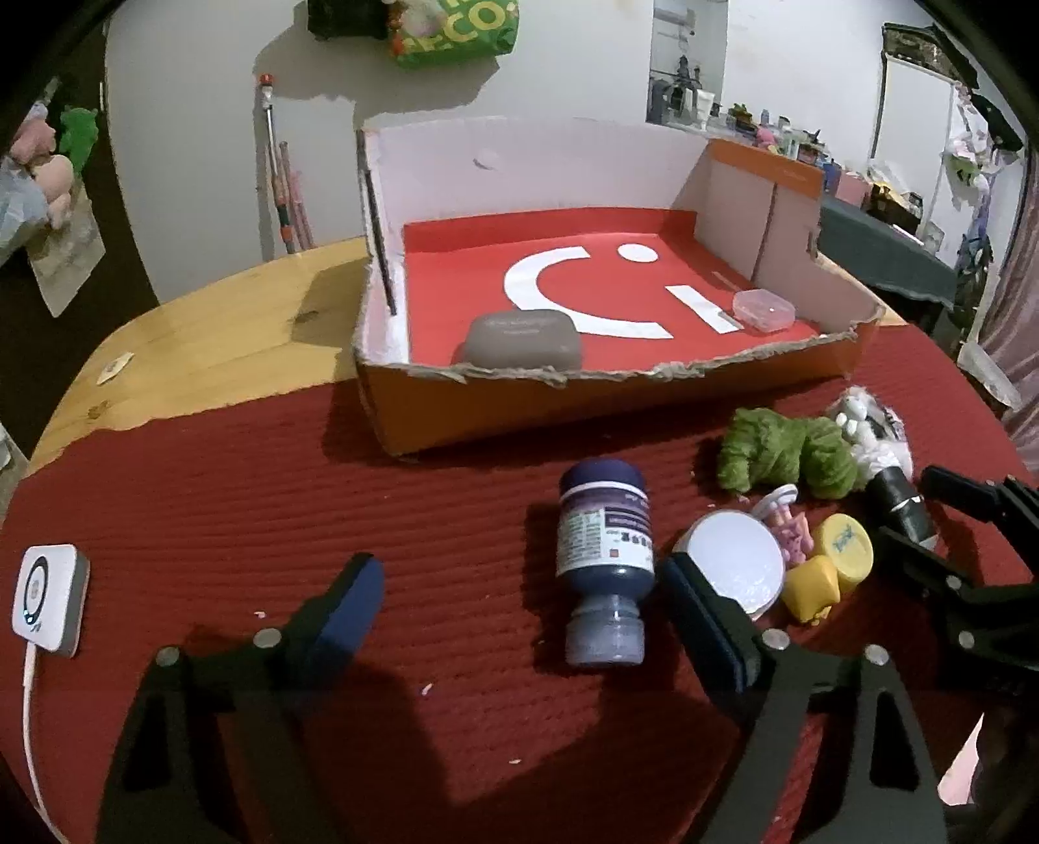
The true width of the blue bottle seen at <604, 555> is twenty-six millimetres.
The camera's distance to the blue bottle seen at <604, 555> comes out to one hundred millimetres.
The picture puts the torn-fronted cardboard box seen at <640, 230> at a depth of two hundred eighty-seven millimetres.
